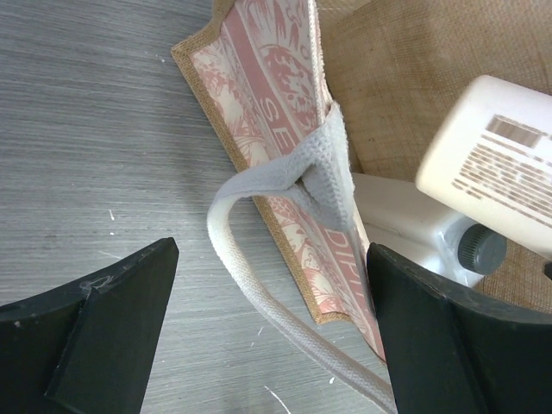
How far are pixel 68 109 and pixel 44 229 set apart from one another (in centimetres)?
10.3

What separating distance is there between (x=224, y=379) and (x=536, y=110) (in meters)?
0.375

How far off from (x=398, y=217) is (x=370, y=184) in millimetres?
69

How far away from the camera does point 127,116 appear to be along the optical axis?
0.292 meters

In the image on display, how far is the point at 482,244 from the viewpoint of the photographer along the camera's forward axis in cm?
23.4

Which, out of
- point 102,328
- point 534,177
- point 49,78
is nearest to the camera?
point 102,328

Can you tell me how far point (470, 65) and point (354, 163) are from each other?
0.593 ft

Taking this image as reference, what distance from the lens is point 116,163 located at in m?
0.296

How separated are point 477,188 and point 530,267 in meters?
0.134

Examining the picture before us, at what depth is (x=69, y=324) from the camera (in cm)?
7.1

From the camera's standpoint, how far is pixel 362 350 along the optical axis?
45.5 cm

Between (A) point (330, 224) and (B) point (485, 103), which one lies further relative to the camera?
(B) point (485, 103)

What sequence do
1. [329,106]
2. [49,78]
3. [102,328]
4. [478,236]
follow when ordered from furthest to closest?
[49,78]
[478,236]
[329,106]
[102,328]

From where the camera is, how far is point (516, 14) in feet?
0.559

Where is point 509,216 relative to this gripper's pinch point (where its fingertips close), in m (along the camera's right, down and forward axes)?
(0.114, -0.013, 0.011)

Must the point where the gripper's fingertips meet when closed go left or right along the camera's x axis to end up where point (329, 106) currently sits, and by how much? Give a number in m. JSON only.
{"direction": "right", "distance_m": 0.020}

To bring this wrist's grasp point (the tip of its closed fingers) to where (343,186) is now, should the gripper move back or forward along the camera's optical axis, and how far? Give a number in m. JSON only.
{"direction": "back", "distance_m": 0.041}

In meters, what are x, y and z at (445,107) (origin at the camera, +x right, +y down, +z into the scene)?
(0.116, -0.069, 0.229)

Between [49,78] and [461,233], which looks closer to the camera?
[461,233]

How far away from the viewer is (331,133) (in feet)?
0.337

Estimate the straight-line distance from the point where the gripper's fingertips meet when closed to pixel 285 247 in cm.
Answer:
22.6

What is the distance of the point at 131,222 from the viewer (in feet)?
1.017

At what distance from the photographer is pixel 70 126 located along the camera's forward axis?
27.7 centimetres

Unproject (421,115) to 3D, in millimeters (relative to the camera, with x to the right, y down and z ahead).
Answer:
(108, -69, 249)

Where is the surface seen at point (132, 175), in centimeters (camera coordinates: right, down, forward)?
(-12.9, -3.0, 30.3)

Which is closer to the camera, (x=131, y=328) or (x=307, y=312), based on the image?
(x=131, y=328)

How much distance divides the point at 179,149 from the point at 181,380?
24.4cm
